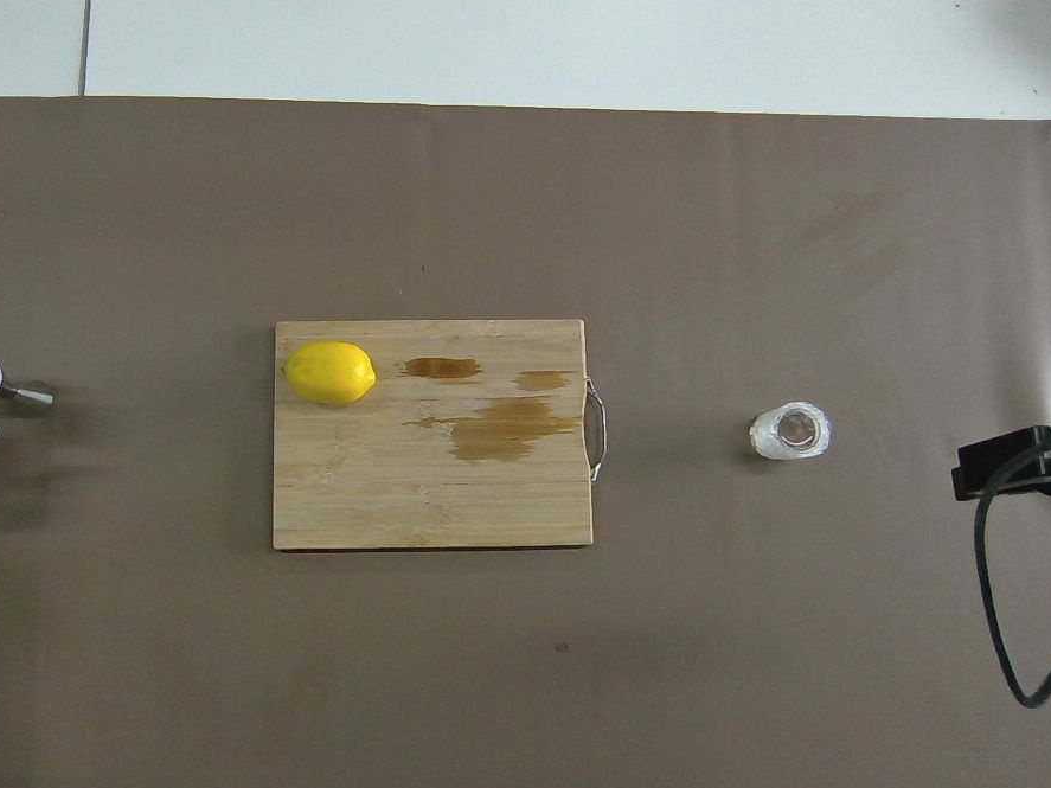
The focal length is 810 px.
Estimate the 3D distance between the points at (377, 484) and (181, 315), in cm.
28.6
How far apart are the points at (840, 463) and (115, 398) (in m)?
0.792
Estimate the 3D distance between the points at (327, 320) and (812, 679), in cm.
63.8
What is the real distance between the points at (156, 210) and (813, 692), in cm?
87.9
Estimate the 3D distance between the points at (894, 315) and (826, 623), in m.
0.346
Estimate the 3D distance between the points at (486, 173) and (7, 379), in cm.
57.7
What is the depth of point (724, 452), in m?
0.883
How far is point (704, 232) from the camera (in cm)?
92.0
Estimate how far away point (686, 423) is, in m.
0.884
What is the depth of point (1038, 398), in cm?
88.8
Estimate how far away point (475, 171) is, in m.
0.924
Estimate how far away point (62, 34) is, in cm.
94.0
